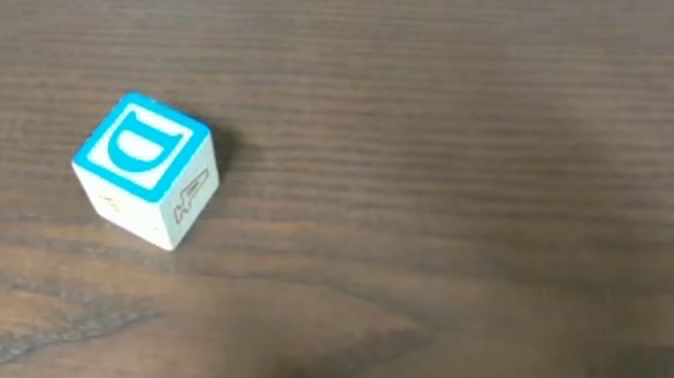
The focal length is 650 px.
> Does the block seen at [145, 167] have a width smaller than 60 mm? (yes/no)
Yes
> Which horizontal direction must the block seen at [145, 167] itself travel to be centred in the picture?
right
